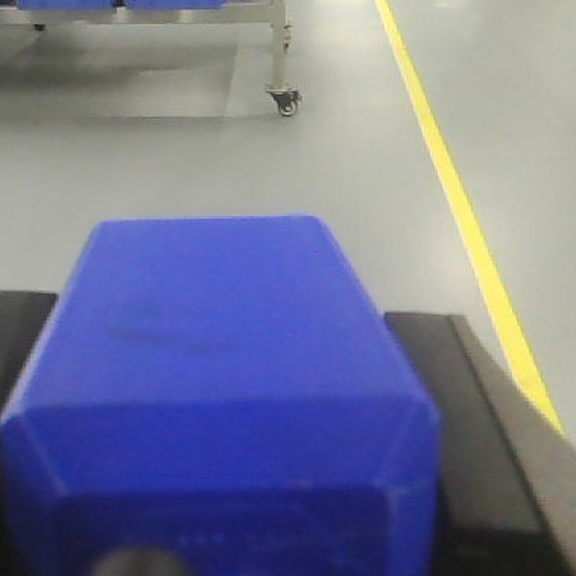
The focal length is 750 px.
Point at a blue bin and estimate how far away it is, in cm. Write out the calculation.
Pixel: (218, 408)
Edges: (8, 403), (432, 403)
Size in pixels = 432 − 8 = 424 px
Real size ≈ 4.2 cm
Distance from the camera = focal length × real size / size in pixels = 750 × 4.2 / 424 = 7.4 cm
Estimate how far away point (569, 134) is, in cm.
235.5
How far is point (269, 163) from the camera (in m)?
2.292
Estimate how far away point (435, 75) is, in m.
2.810
